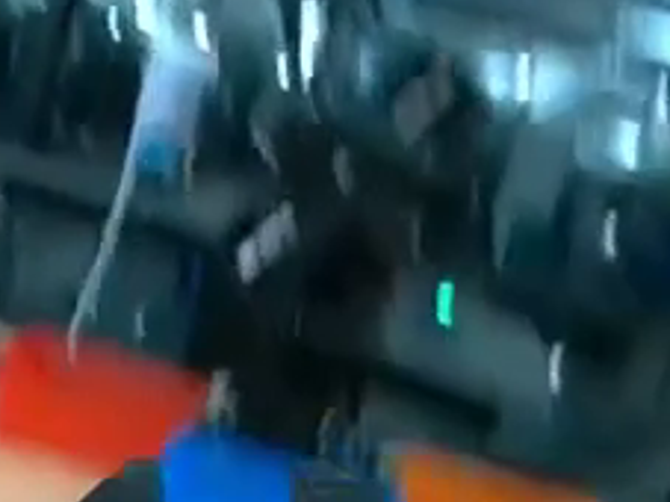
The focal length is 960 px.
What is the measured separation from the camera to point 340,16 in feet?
4.610

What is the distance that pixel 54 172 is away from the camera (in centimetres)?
137.7

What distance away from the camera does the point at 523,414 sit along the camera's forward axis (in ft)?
3.922

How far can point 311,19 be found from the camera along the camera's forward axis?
4.608 feet

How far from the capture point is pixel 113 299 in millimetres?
1214

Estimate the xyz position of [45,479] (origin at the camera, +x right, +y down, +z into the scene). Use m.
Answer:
(-0.196, 0.156, 0.620)

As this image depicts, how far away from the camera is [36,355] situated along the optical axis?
0.711 metres

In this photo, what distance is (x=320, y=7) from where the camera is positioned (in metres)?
1.404

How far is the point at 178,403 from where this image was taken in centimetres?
73.5

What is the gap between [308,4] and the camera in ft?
4.613

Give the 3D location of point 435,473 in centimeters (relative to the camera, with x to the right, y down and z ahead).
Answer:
(7.4, 17.0, 74.7)

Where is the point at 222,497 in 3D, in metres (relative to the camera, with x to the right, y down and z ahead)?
(-0.074, 0.162, 0.619)
